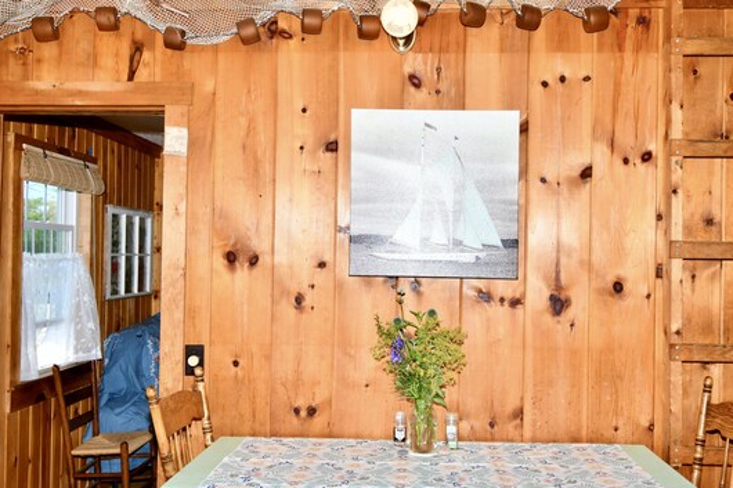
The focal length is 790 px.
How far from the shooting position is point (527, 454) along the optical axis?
7.50ft

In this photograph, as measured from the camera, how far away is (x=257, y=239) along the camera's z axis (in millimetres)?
2587

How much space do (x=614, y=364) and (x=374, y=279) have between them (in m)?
0.82

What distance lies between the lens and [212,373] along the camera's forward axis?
102 inches

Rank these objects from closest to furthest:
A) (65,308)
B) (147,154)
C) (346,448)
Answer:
(346,448) < (65,308) < (147,154)

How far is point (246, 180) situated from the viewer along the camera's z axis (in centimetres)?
259

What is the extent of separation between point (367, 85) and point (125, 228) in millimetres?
3082

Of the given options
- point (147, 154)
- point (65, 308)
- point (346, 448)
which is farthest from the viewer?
point (147, 154)

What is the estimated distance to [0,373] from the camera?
10.5 ft

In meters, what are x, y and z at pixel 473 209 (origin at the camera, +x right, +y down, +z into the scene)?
(0.34, -0.11, 2.50)

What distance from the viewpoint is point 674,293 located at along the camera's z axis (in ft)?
7.82

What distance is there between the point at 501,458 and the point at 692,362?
2.28 ft

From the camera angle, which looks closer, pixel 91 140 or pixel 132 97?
pixel 132 97

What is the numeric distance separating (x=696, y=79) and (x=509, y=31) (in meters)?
0.62

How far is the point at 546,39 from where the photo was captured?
2544 millimetres

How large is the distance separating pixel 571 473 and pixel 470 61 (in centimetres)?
131

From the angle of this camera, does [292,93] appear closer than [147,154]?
Yes

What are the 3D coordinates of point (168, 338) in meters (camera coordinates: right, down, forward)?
(-0.65, 0.31, 2.59)

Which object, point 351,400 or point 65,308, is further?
point 65,308

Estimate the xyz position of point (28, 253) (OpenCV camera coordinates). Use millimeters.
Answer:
(-1635, 47, 3860)

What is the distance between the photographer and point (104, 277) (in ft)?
15.8

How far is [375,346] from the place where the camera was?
2.54 meters

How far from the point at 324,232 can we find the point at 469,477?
0.92m
